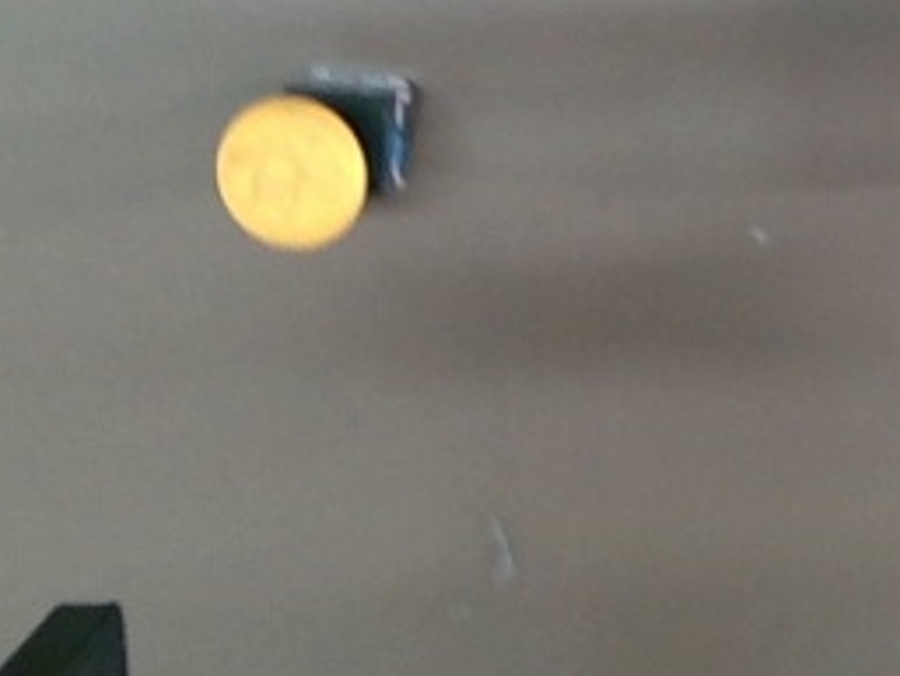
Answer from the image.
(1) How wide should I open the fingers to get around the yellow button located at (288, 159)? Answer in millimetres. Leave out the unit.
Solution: 39
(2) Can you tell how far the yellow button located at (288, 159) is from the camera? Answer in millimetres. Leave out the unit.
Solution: 347
